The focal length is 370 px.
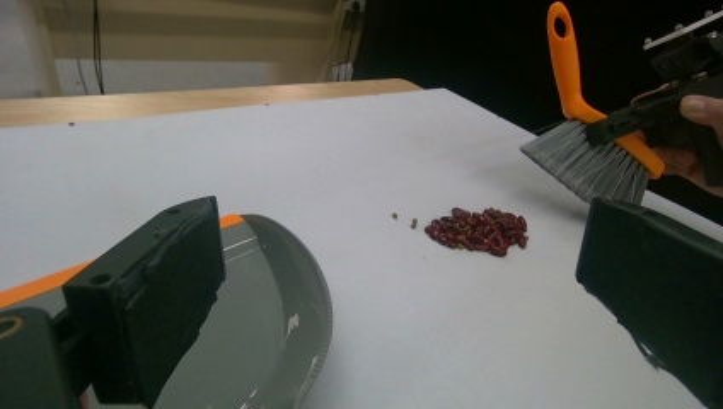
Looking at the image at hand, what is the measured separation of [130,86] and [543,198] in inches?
58.17

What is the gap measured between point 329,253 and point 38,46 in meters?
1.472

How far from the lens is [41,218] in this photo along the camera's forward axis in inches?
9.05

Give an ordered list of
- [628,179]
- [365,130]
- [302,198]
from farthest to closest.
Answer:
[365,130] > [628,179] > [302,198]

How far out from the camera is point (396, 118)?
532 millimetres

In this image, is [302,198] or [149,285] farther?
[302,198]

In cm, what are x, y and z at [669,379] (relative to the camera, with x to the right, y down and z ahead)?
(20.9, 11.9, 24.8)

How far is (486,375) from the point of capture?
0.708 feet

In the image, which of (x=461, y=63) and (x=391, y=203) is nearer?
(x=391, y=203)

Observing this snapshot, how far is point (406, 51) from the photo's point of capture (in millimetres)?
1291

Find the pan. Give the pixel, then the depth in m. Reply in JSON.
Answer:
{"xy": [254, 324], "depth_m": 0.205}

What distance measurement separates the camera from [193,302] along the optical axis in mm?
75

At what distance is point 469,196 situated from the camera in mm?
390

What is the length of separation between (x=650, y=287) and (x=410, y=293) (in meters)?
0.188

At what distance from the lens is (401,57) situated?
1320 mm

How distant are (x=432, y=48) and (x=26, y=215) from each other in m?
1.166

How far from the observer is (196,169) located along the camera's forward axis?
313 millimetres

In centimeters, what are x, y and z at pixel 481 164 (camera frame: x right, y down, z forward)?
(15.5, -5.0, 47.0)
